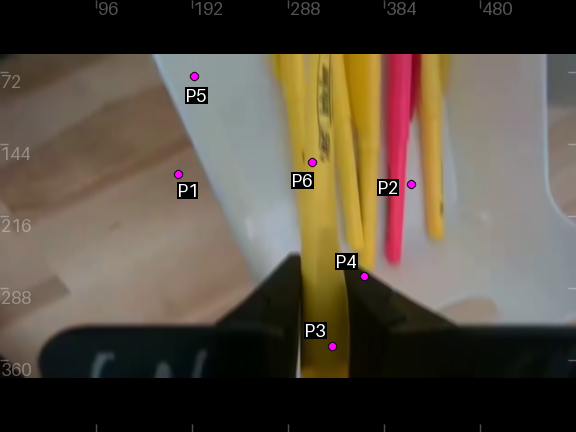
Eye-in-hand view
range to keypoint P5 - 13.7 cm
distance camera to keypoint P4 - 8.4 cm
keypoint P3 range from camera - 8.0 cm
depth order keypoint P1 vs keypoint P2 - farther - keypoint P2
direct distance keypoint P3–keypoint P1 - 11.7 cm
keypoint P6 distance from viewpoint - 8.9 cm
